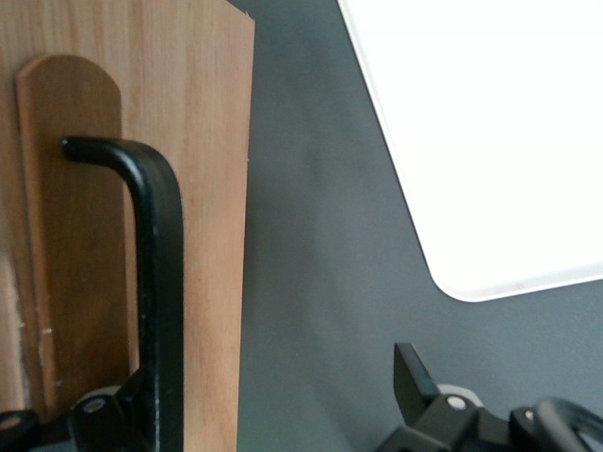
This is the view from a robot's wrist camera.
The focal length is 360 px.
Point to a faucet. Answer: faucet not found
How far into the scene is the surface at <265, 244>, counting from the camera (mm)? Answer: 413
